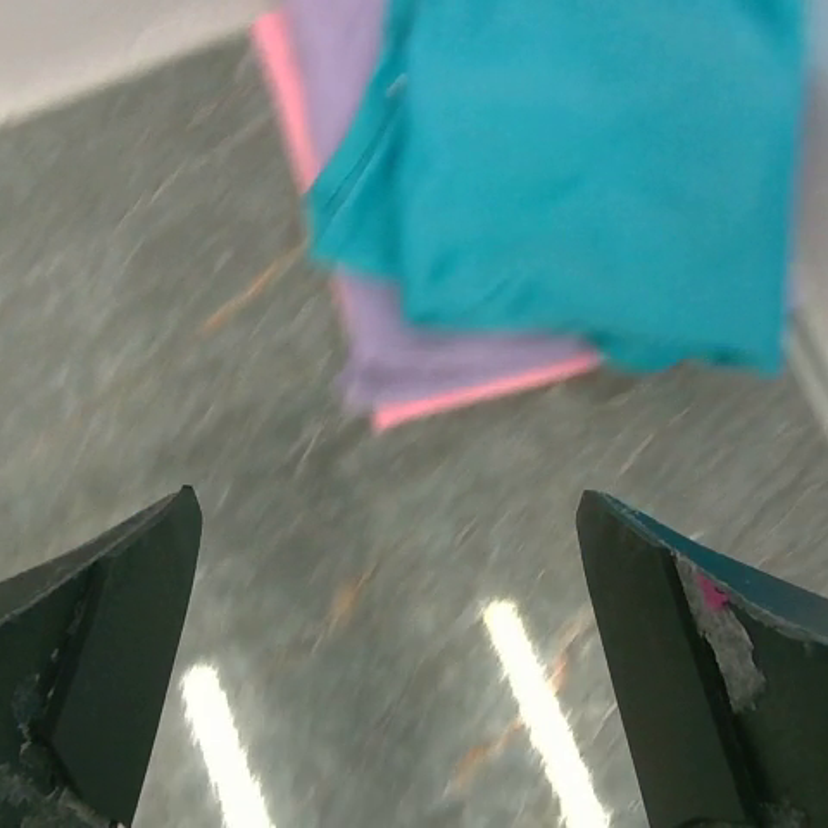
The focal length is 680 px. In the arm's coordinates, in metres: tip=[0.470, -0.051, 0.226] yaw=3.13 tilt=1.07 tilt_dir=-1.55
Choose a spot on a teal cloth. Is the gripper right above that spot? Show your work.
Teal cloth: at (556, 164)
Spot straight below the gripper: (419, 535)
Error right in the picture: about 0.068 m
Error up in the picture: about 0.164 m
Picture right, in the arm's axes = (cos(yaw), sin(yaw)) = (cos(3.13), sin(3.13)) = (-1.000, 0.012)
Picture up, in the arm's axes = (-sin(yaw), cos(yaw)) = (-0.012, -1.000)
Move = error right * picture right + error up * picture up = 0.068 * (-1.000, 0.012) + 0.164 * (-0.012, -1.000) = (-0.070, -0.163) m
Target = tip + move = (0.470, -0.051) + (-0.070, -0.163) = (0.400, -0.214) m
Length of the move = sqrt((-0.070)^2 + (-0.163)^2) = 0.177 m
Lined up (within 0.02 m)? 0.177 >= 0.02, so no
